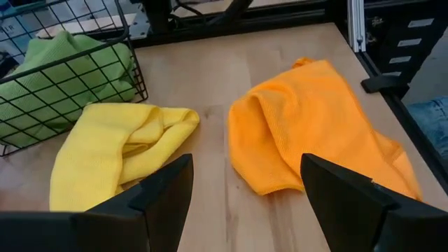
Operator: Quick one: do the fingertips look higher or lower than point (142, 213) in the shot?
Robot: higher
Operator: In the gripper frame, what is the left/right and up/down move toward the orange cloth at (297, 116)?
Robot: right: 0.082 meters and down: 0.030 meters
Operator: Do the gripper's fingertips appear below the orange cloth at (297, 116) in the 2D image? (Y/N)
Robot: Y
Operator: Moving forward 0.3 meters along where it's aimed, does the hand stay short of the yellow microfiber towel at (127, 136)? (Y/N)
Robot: N
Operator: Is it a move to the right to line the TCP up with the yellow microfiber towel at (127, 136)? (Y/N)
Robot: N
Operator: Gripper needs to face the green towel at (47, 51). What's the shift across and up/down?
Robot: left: 0.274 meters and up: 0.049 meters
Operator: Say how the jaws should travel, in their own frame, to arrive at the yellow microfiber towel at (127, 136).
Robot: left: 0.138 meters, down: 0.053 meters and forward: 0.173 meters
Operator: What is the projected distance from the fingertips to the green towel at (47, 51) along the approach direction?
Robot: approximately 0.252 meters
